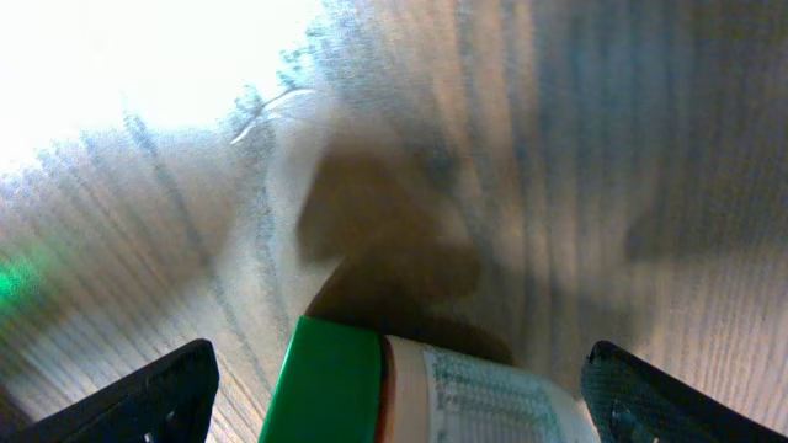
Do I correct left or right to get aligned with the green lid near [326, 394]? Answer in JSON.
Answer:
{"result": "left"}
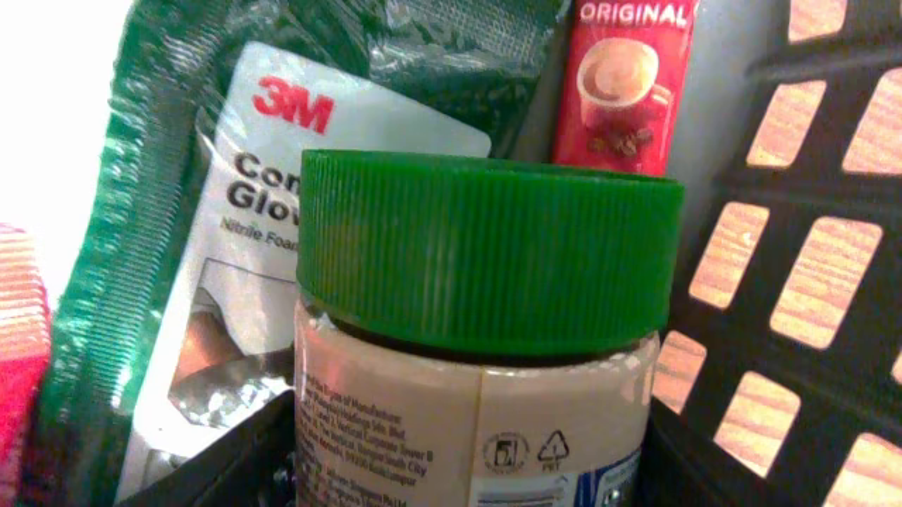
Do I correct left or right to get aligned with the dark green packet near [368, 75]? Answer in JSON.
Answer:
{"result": "left"}
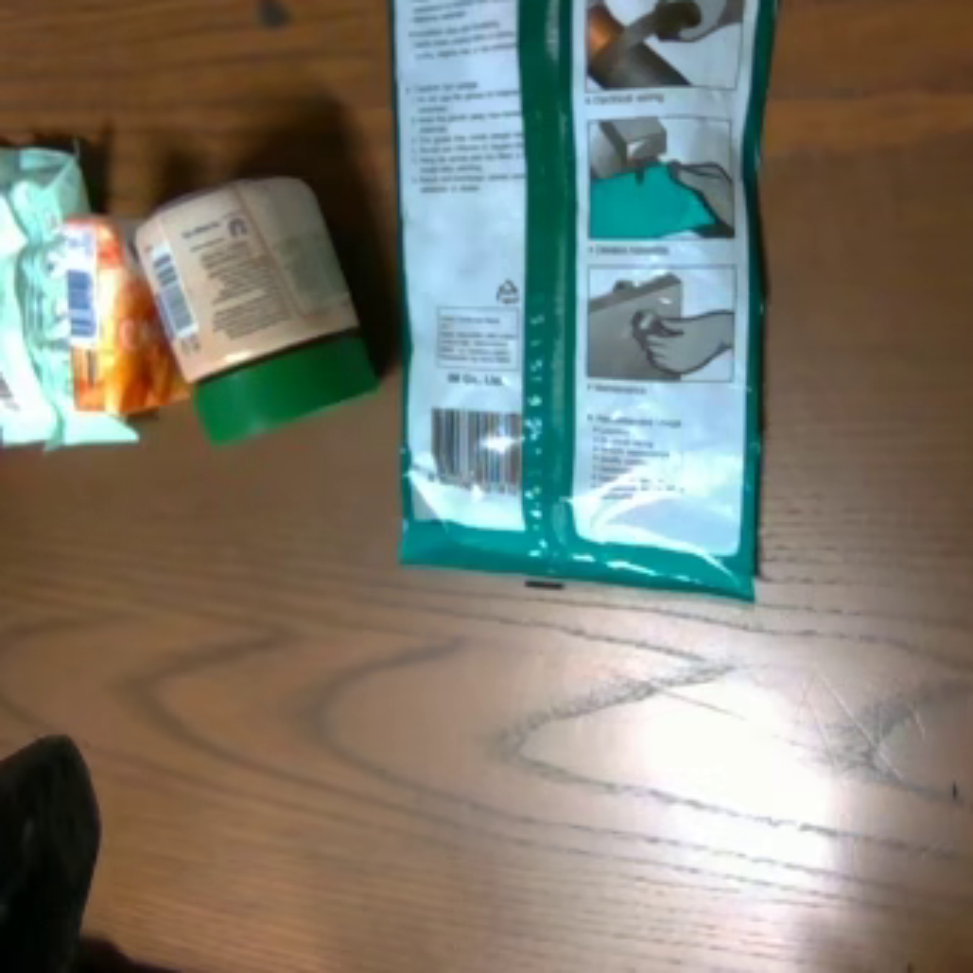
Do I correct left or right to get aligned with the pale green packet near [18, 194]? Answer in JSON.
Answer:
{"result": "left"}
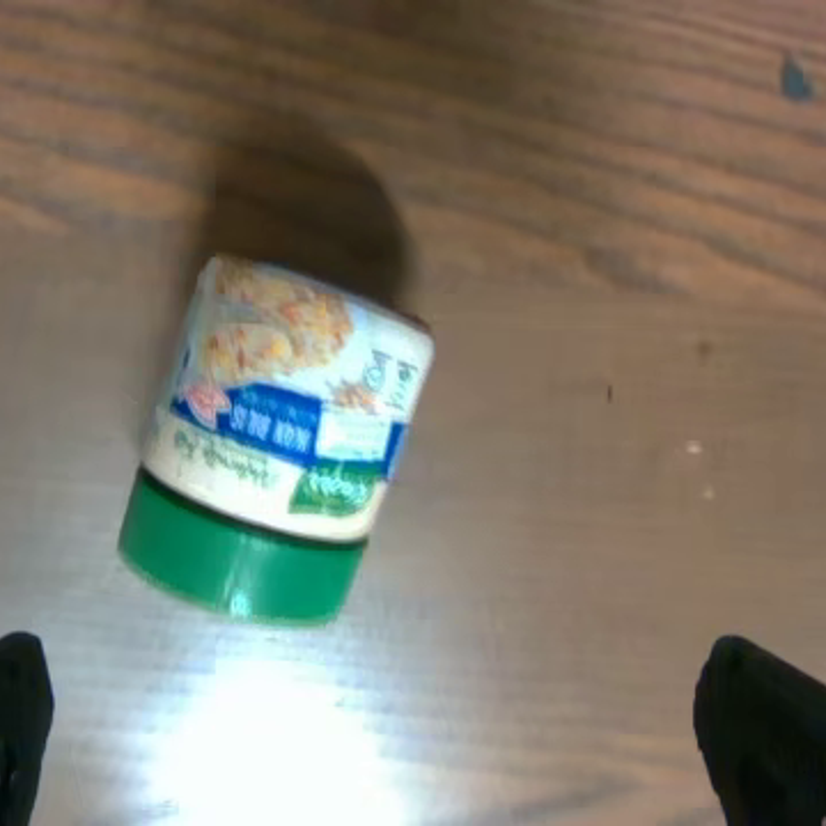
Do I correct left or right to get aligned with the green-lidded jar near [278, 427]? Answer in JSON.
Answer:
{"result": "left"}
